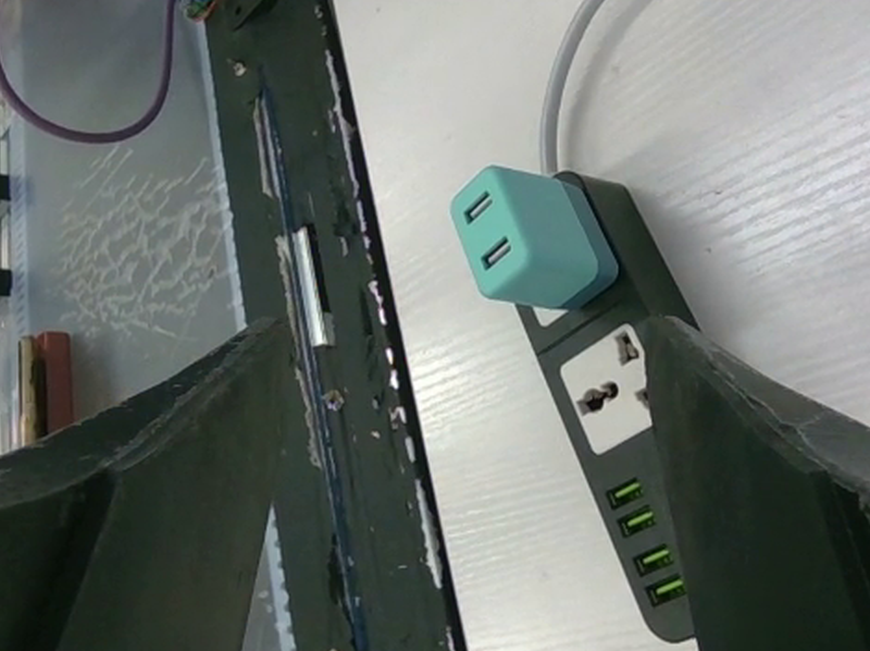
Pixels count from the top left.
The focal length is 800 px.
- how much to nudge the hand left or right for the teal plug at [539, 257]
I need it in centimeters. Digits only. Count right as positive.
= 2.1
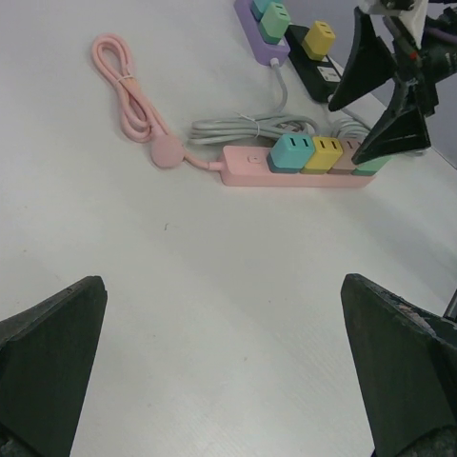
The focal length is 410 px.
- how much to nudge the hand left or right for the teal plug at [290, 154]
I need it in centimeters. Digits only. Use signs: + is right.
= 7.7
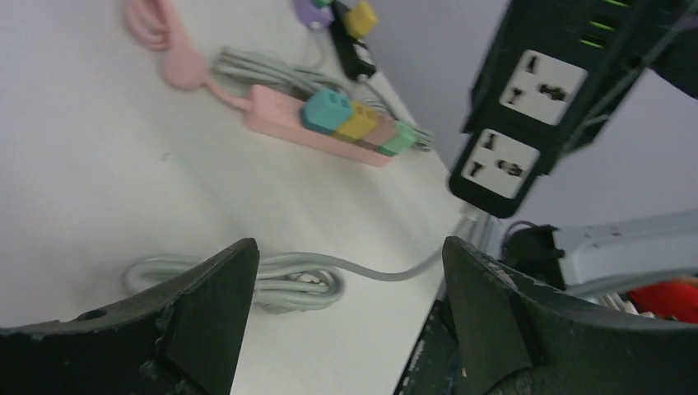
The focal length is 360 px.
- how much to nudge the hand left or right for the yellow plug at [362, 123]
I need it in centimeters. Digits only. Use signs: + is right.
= 1.3
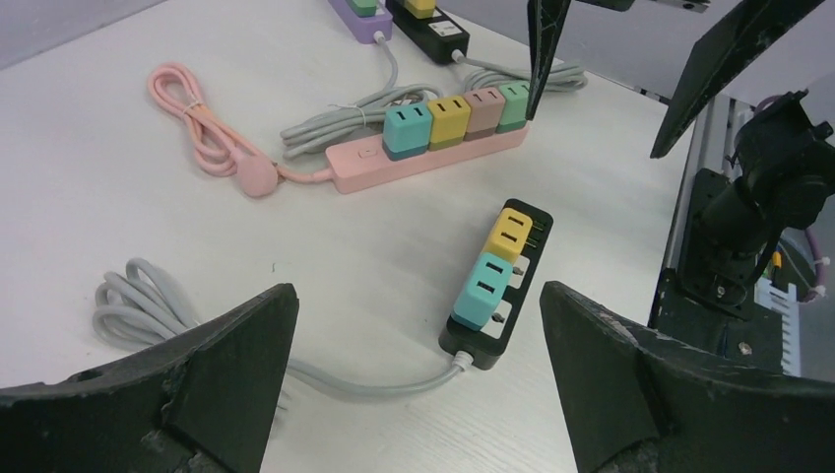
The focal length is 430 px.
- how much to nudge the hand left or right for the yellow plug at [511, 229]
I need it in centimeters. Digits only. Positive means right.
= 6.9
